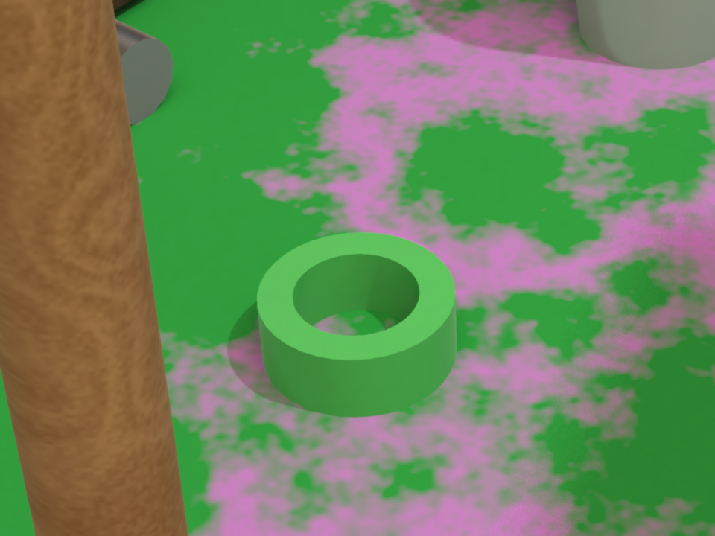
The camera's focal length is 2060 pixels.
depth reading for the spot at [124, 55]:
59.6 centimetres
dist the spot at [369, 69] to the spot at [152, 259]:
10.7 centimetres
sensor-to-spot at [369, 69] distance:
62.9 centimetres
